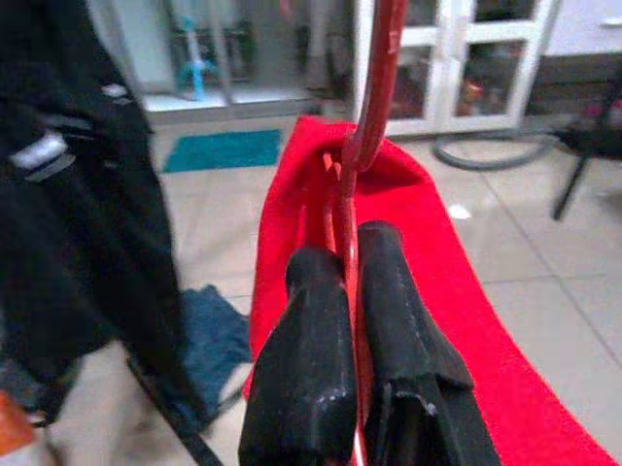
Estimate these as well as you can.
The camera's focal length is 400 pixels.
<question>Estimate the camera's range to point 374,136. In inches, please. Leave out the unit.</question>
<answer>2.9</answer>
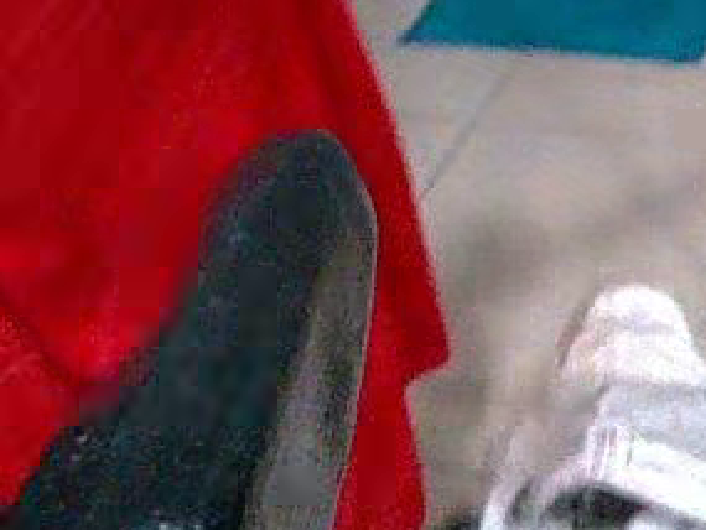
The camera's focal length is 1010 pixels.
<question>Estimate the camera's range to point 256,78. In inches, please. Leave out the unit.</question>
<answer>20.0</answer>
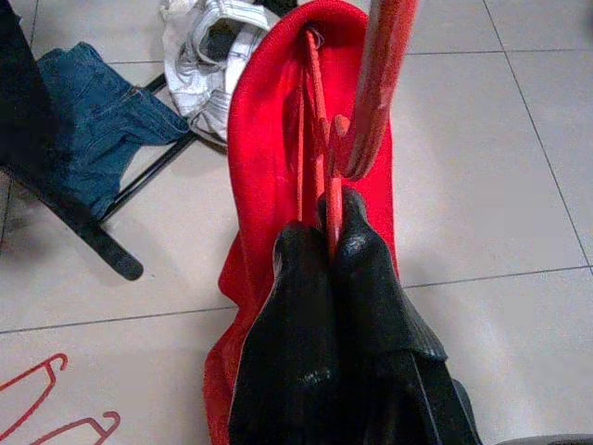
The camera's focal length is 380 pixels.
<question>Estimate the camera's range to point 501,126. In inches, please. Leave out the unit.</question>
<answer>33.7</answer>
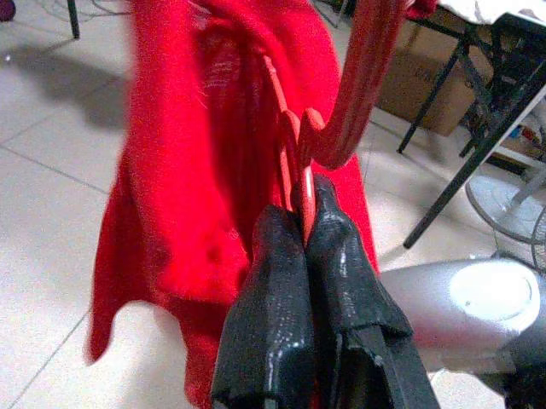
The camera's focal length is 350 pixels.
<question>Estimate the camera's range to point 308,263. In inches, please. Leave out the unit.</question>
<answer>2.9</answer>
